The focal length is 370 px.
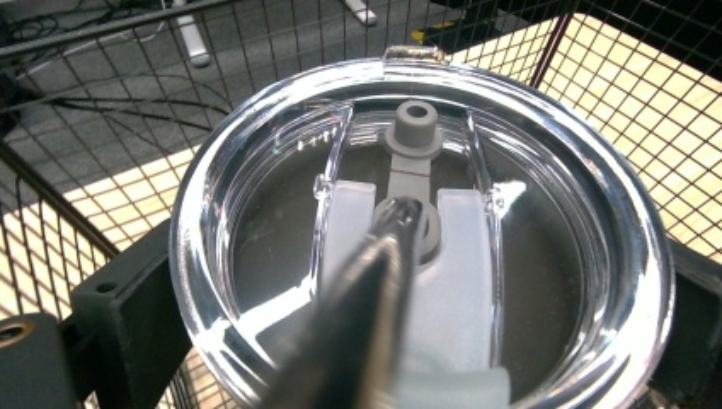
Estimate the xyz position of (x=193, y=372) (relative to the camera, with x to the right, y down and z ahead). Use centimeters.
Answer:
(-9.8, 9.7, 21.4)

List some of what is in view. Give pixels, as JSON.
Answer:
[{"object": "lidded tumbler", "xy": [421, 247]}]

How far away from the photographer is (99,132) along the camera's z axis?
124.6cm

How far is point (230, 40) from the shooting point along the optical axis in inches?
64.05

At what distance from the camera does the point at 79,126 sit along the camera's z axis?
49.19 inches

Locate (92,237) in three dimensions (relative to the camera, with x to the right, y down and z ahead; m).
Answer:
(-0.135, 0.017, 0.185)

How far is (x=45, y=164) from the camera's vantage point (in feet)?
3.754

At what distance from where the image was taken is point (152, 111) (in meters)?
1.314

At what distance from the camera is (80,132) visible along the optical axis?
1.238 metres

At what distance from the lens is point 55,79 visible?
1.402 m

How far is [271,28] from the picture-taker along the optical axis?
1.685 metres
